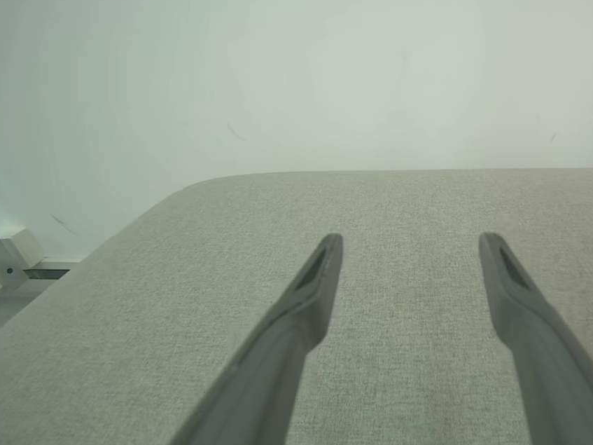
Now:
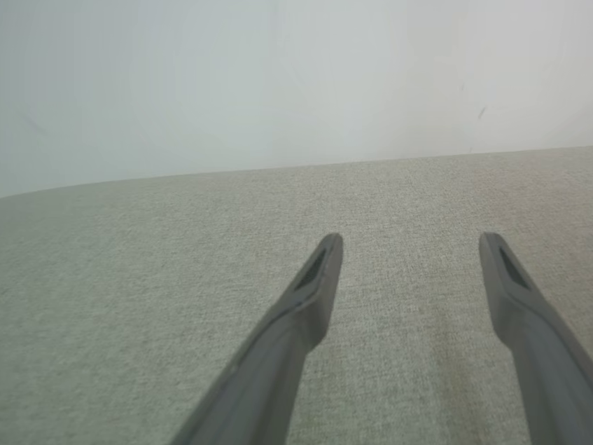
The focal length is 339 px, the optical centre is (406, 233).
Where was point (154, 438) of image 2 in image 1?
[379, 282]
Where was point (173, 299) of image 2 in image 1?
[369, 231]
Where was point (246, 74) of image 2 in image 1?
[377, 103]
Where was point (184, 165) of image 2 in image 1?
[324, 165]
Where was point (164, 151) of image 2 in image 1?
[312, 154]
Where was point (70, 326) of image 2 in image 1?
[319, 239]
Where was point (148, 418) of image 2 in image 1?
[374, 275]
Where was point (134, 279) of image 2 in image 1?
[343, 222]
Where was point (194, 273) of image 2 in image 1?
[376, 221]
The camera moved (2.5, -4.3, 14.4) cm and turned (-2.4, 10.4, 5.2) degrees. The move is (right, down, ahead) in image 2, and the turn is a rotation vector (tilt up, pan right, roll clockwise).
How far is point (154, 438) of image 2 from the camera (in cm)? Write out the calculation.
Same point in image 1: (379, 282)
Lens distortion: too large to triangulate
Depth: about 11.7 cm
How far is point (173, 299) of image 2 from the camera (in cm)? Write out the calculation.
Same point in image 1: (369, 231)
Lens distortion: small
With the camera's turn undone = (369, 231) rotated by (2.4, -10.4, -5.2) degrees = (304, 223)
Parallax in x = 304 - 173 = 131 px
Pixels from centre = 304 - 406 = -102 px
Depth = (focal length * move right - pixels from centre * move ahead) / parallax = (339 * 2.5 - (-102) * 14.4) / 131 = (847.5 - (-1468.8)) / 131 = 2316.3 / 131 = 17.7 cm
